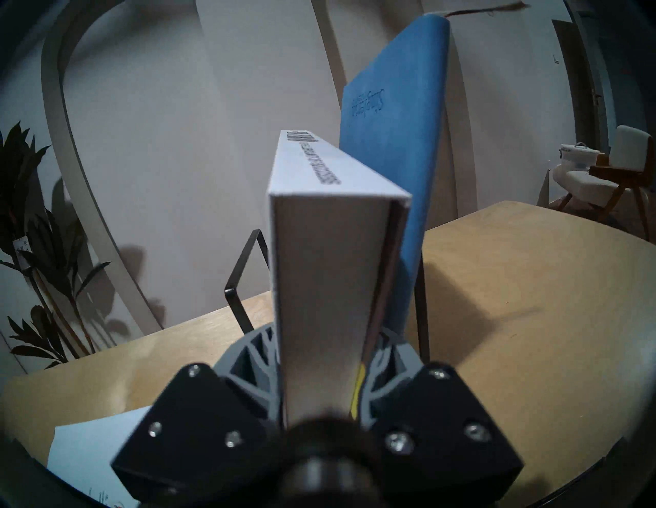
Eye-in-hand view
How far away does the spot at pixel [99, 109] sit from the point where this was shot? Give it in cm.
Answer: 94.7 centimetres
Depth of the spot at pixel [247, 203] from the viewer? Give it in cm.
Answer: 129.9 centimetres
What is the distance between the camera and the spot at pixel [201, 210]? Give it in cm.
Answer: 124.5 centimetres
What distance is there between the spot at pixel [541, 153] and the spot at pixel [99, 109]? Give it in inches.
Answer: 109.9 inches
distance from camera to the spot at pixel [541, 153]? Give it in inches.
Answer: 62.5 inches
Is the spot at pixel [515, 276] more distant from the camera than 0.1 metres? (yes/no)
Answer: yes
